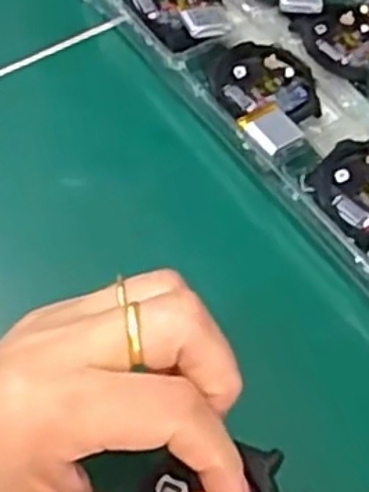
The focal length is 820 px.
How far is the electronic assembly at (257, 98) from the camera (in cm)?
37.9
